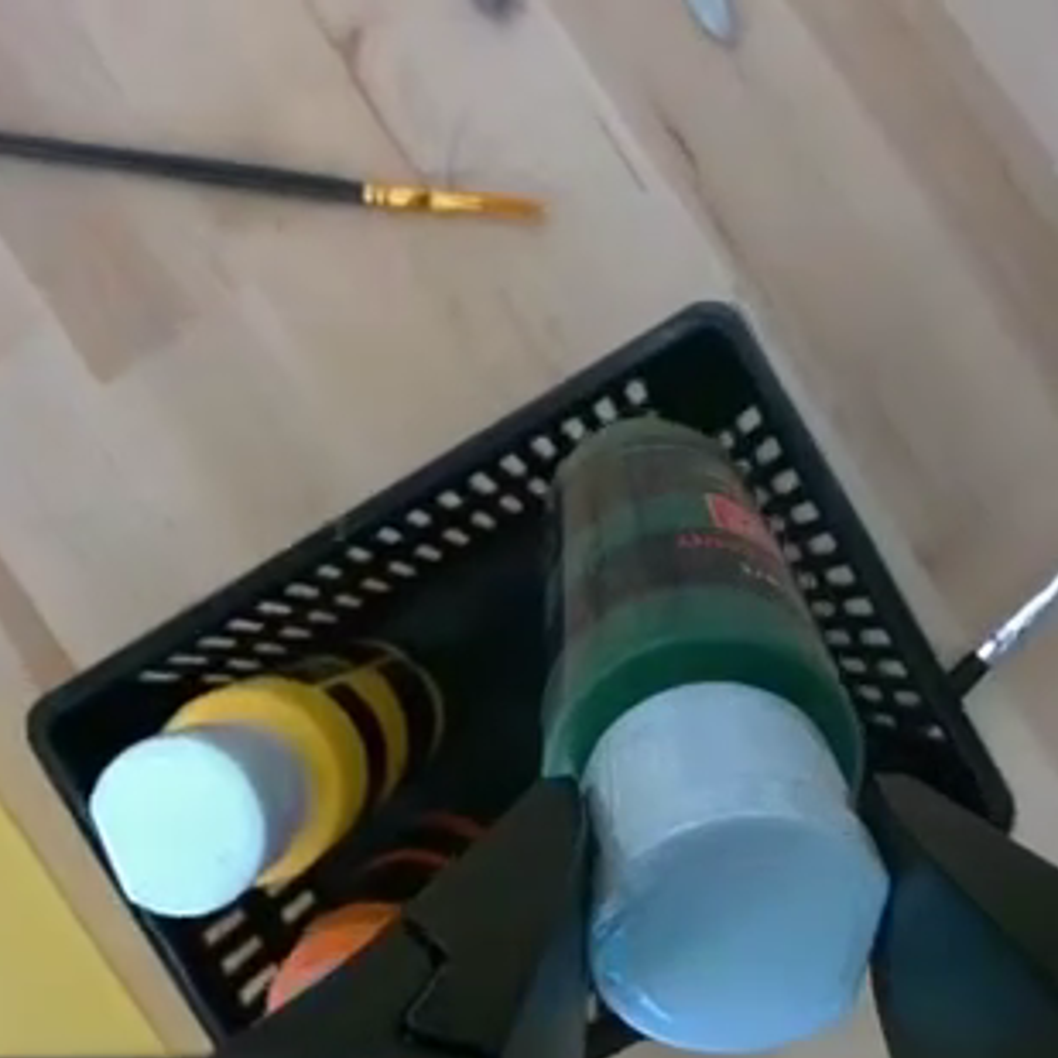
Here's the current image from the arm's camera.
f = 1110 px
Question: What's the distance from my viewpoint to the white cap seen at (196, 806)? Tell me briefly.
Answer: The camera is separated from the white cap seen at (196, 806) by 158 mm.

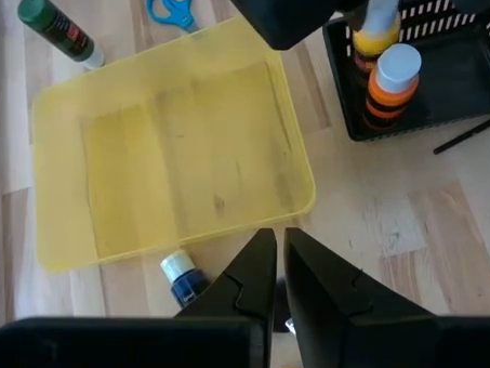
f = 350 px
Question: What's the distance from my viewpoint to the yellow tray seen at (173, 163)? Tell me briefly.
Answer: The camera is separated from the yellow tray seen at (173, 163) by 372 mm.

